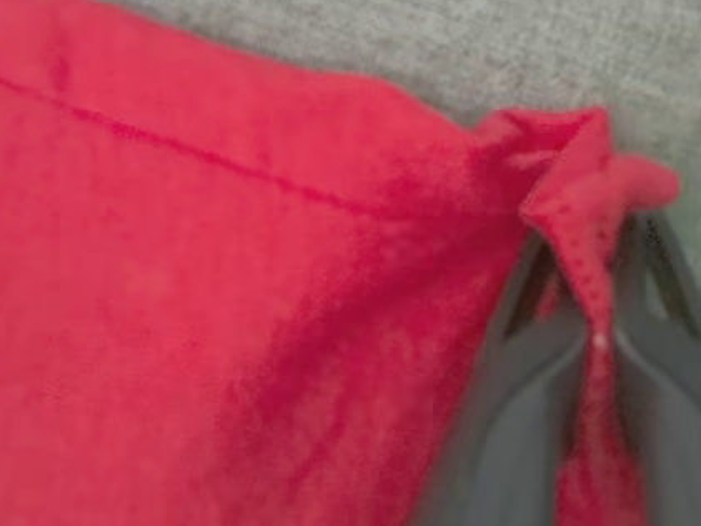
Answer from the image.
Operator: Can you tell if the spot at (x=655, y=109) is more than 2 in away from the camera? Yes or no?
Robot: yes
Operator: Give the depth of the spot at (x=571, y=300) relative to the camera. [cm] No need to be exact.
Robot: 8 cm
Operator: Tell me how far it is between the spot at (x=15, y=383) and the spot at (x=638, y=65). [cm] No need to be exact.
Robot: 8 cm
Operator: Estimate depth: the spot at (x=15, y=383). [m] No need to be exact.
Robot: 0.11 m
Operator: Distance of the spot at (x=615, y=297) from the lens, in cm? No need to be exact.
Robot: 8 cm
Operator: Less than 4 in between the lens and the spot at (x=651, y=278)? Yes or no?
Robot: yes
